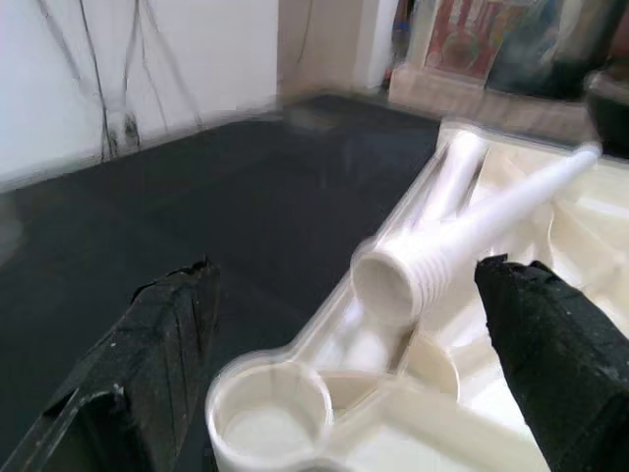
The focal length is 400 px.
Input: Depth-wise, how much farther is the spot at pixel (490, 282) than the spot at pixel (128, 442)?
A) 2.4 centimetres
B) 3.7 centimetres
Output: B) 3.7 centimetres
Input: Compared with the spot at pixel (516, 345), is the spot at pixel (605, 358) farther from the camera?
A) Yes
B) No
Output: B) No
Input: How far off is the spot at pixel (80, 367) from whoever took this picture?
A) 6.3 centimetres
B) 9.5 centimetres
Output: A) 6.3 centimetres
